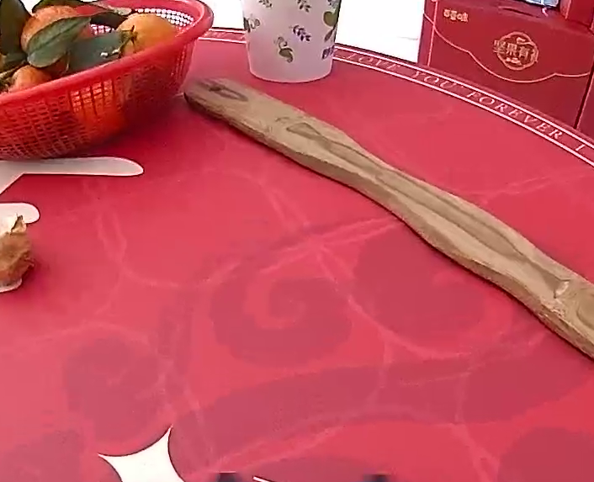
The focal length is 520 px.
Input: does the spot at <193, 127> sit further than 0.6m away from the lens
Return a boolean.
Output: False
